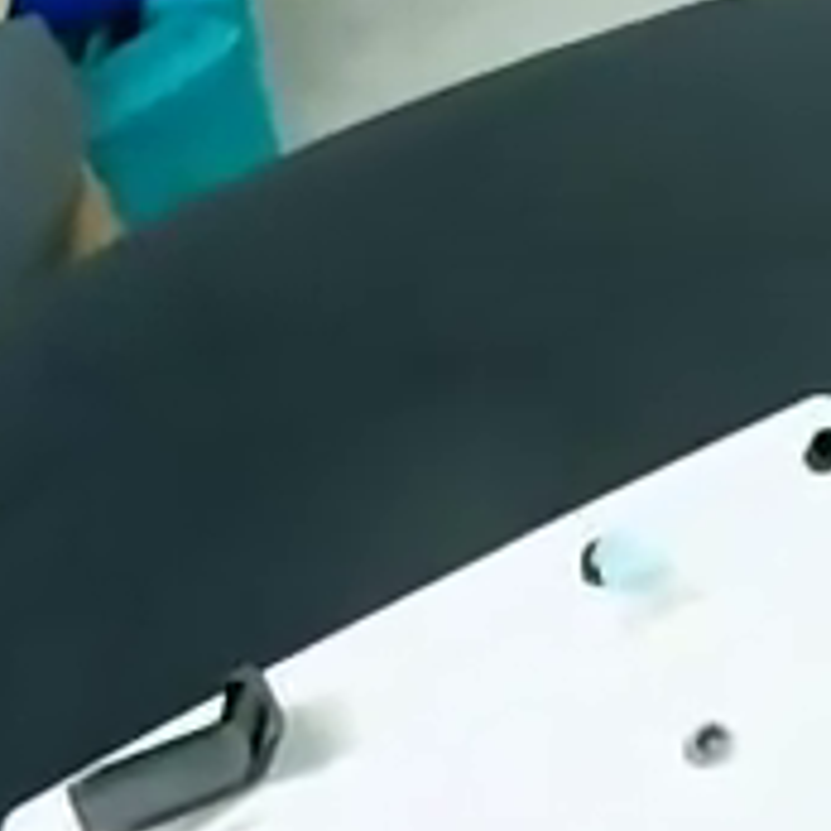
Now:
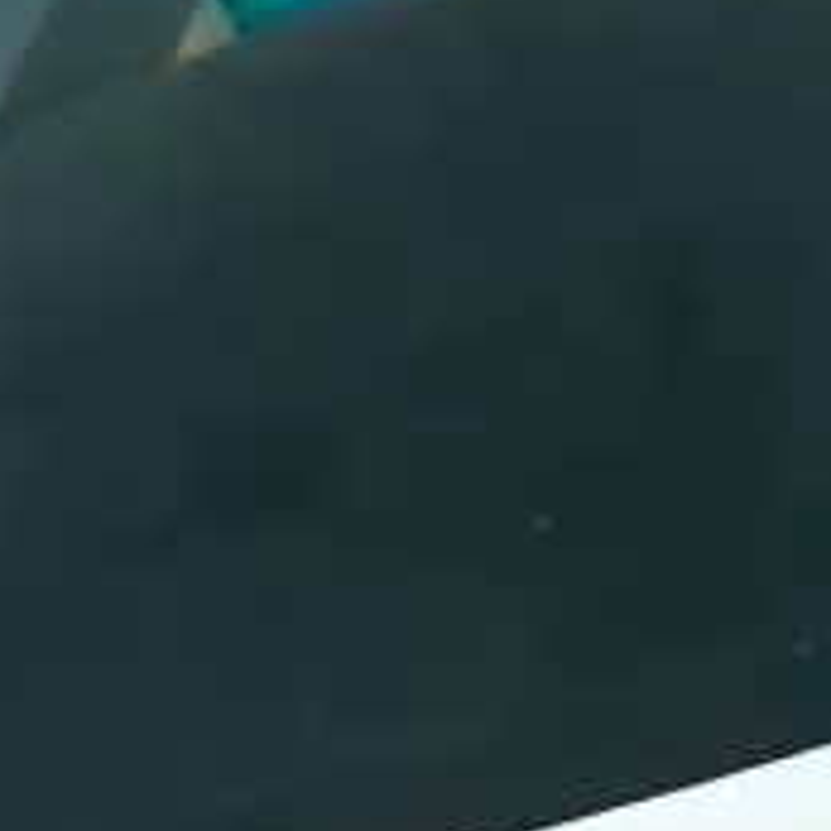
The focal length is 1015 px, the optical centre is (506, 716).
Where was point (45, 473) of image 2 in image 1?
[251, 398]
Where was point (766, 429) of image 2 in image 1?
[643, 322]
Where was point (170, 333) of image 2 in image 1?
[312, 318]
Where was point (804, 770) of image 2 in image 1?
[689, 462]
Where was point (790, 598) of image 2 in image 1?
[673, 391]
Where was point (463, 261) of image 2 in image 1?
[473, 265]
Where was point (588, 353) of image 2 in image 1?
[549, 300]
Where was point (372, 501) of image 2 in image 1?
[458, 382]
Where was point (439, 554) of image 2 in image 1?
[500, 400]
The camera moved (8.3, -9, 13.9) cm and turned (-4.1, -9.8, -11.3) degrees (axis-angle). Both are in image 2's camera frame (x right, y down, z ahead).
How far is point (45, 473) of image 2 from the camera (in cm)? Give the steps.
Same point in image 1: (251, 398)
Lens distortion: too large to triangulate
Depth ≈ 17.8 cm
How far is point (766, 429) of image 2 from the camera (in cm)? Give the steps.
Same point in image 1: (643, 322)
Lens distortion: too large to triangulate
Depth ≈ 15.4 cm
